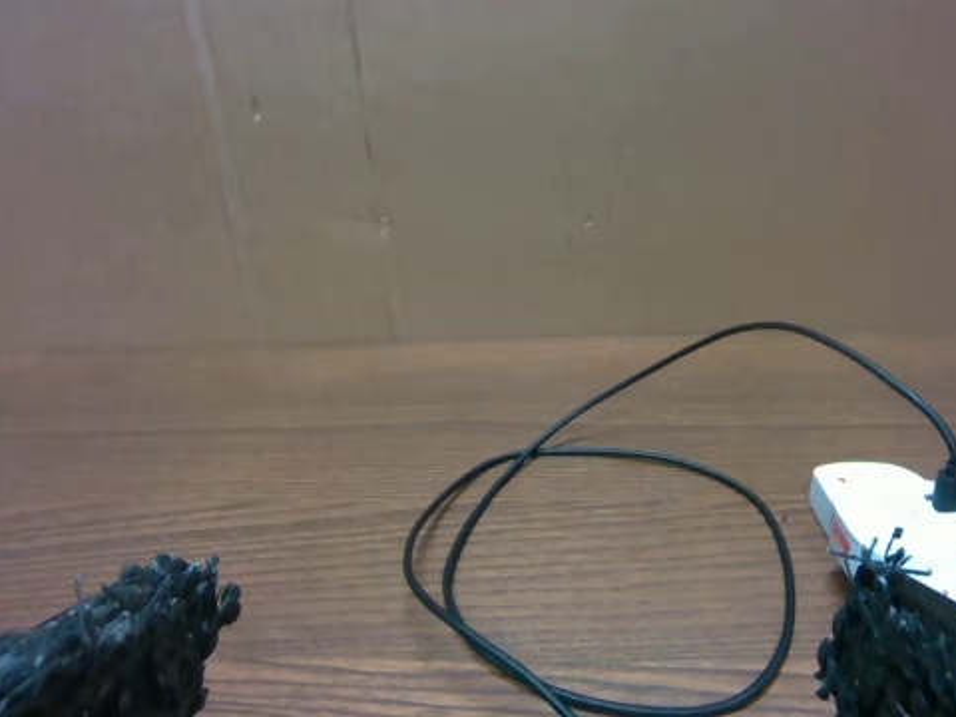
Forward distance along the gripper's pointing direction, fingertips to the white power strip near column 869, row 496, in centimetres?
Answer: I'd say 18.8 cm.
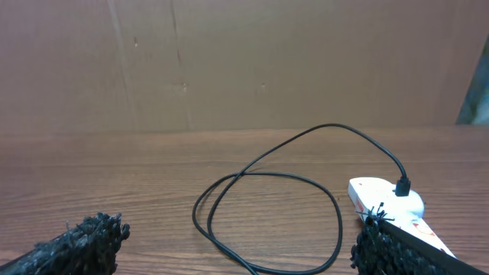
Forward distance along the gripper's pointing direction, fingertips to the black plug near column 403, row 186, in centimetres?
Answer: I'd say 16.6 cm.
